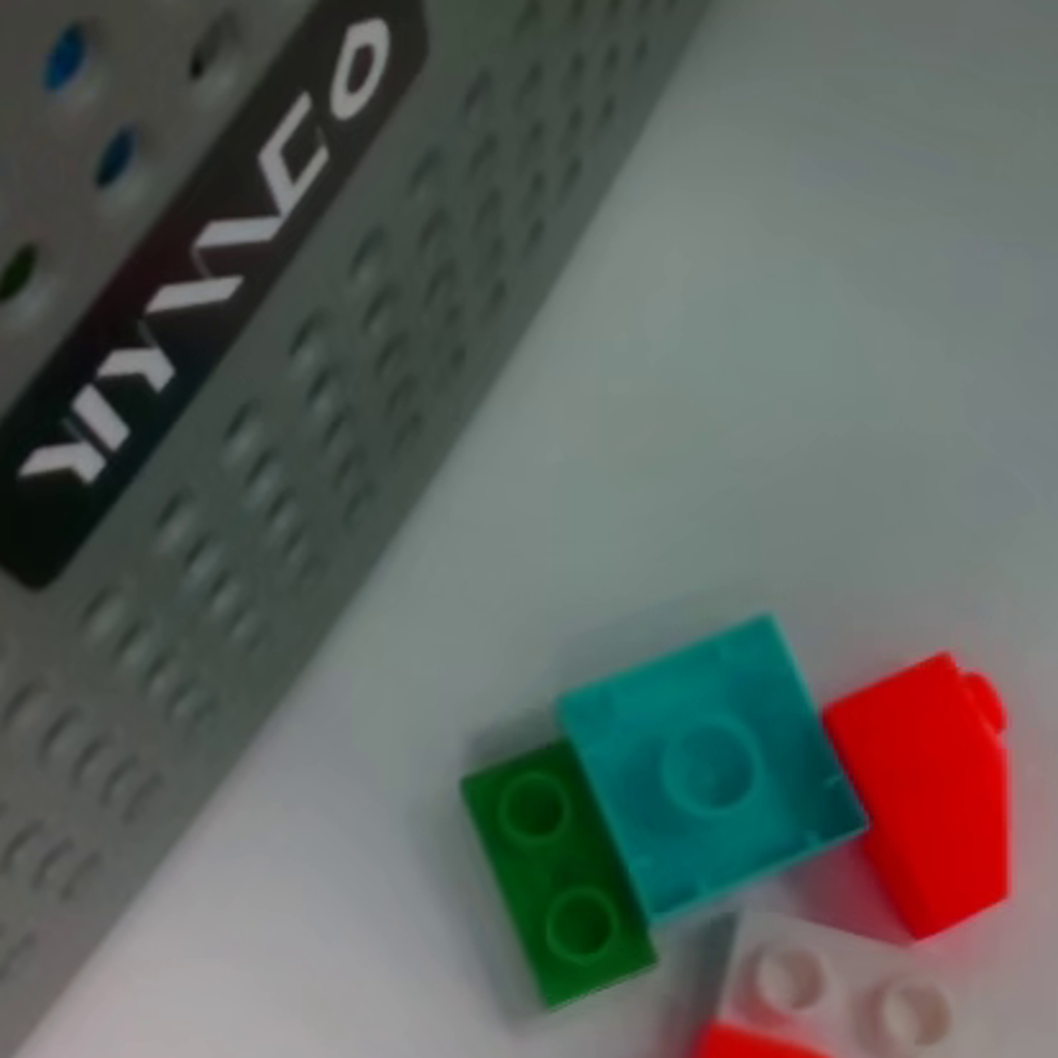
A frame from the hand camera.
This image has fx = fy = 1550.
Measure the width of the green block near (563, 882) from the image. Answer in mm.
roughly 15 mm
Determine the physical width of the teal block near (711, 762). Answer in mm.
roughly 30 mm
What's the span of the green block near (563, 882) along its longest direction, in mm?
roughly 30 mm
